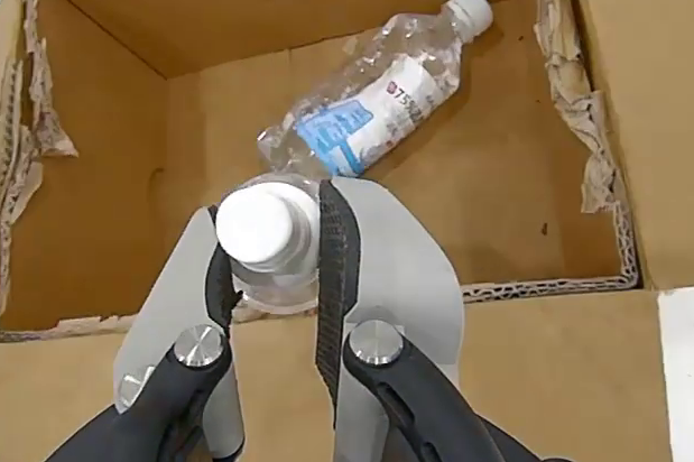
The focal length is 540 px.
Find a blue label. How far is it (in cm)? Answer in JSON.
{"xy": [326, 131], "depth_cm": 35.5}
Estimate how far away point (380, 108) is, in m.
0.351
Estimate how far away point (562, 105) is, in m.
0.229
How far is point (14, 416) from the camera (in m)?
0.276
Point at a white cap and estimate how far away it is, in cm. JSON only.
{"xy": [471, 11], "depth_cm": 35.5}
